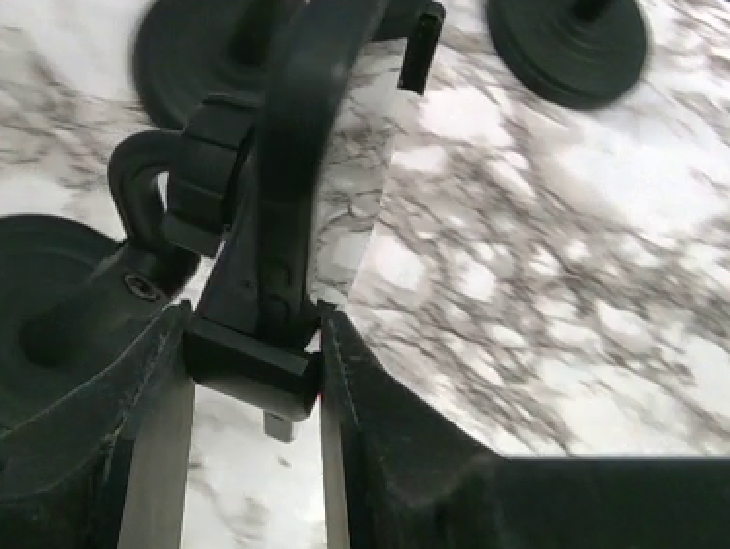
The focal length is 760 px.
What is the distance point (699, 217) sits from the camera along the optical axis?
18.95 inches

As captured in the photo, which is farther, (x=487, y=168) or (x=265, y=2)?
(x=487, y=168)

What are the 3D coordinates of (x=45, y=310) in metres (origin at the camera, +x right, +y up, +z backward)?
(-0.128, -0.015, -0.297)

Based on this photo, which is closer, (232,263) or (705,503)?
(705,503)

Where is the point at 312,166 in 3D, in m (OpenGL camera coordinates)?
(-0.006, 0.013, -0.090)

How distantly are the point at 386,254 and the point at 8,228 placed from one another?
7.19 inches

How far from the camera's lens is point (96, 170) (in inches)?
13.82

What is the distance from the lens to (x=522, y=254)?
1.396 ft

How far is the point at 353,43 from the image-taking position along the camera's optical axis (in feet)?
0.280

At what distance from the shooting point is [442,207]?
0.416 metres

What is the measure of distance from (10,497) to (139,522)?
33 mm

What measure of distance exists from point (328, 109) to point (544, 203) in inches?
14.66

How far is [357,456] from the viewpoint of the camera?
0.082m

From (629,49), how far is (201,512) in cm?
37.1

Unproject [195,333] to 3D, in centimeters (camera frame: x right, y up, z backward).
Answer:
(-2.9, -1.0, -12.9)

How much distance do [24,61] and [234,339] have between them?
290 millimetres

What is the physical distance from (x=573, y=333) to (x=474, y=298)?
0.196ft

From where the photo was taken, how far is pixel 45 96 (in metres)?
0.353

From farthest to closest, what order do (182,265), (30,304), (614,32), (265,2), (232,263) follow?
(614,32) > (265,2) > (30,304) > (182,265) > (232,263)

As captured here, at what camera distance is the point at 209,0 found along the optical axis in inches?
14.97

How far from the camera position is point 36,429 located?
3.39 inches

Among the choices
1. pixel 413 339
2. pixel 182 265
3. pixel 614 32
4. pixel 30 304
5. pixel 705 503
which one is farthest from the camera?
pixel 614 32

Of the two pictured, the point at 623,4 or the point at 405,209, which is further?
the point at 623,4
